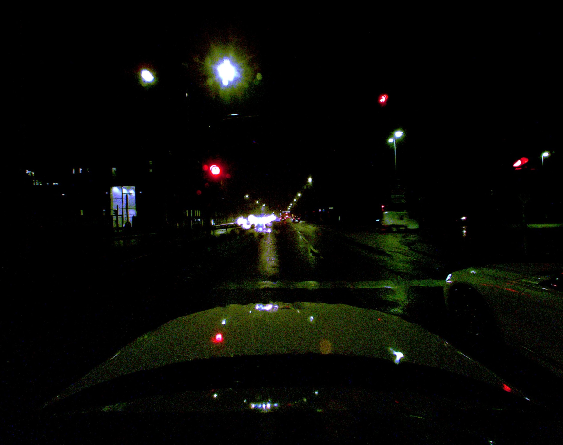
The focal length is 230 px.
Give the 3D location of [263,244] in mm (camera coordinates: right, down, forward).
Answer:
(-997, 1212, 12927)

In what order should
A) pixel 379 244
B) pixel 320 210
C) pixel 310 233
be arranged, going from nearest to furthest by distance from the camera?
pixel 379 244
pixel 310 233
pixel 320 210

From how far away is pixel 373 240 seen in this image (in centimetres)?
1341

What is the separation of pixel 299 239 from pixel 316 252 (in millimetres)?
5259

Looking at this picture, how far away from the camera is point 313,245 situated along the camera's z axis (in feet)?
39.4

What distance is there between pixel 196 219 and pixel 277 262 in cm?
5887

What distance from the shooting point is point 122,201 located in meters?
28.4

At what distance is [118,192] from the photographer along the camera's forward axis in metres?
27.9

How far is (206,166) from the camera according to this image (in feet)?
28.7

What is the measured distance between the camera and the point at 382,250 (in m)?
9.68

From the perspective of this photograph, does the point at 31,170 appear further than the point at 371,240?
No

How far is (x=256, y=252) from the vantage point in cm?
1001

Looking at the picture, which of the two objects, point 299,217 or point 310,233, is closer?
point 310,233

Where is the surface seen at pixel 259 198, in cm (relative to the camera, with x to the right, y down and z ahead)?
(-450, -488, 4567)

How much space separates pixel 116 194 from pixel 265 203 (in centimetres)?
2236

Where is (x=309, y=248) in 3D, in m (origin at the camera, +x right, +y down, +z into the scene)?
(1.37, 1.22, 10.92)

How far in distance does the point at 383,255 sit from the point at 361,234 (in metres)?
9.16

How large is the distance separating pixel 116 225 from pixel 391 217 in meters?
30.3

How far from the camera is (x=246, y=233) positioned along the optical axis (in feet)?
53.7

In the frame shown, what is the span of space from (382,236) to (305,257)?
9.22 meters

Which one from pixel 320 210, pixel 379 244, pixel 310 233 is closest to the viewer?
pixel 379 244

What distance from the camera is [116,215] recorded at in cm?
2708

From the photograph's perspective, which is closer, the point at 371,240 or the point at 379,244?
the point at 379,244
